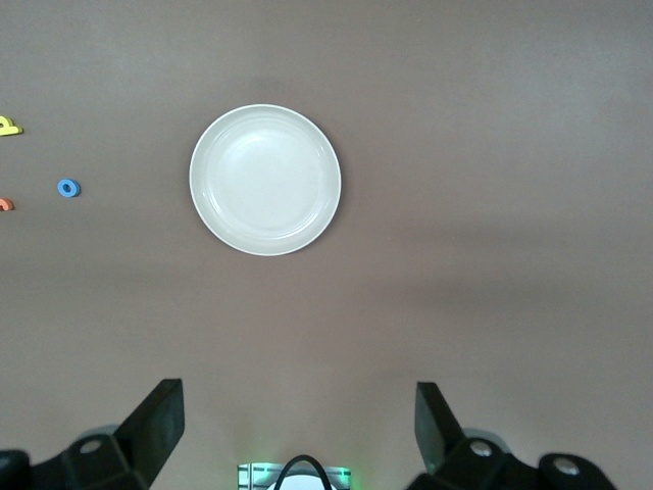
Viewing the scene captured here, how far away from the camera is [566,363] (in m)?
0.62

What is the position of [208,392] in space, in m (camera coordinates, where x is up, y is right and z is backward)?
(-0.236, -0.194, -0.635)

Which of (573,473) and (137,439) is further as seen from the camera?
(137,439)

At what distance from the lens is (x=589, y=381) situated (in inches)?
24.99

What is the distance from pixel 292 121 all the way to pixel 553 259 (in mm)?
423

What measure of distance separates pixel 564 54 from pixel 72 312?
2.547ft

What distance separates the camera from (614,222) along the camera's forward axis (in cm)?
56.1

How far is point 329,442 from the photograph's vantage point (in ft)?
2.18

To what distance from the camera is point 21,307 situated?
1.937 feet

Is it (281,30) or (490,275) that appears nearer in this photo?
(281,30)

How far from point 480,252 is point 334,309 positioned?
0.23 meters

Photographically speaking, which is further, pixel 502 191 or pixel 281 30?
pixel 502 191

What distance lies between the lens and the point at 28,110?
0.51 metres

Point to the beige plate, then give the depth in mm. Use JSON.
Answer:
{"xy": [265, 180], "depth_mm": 536}

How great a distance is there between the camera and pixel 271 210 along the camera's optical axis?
0.55 metres

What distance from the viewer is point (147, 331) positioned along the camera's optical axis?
0.60 m

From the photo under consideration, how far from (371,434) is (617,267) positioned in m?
0.46

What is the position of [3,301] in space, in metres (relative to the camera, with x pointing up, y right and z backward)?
(-0.083, -0.488, -0.587)
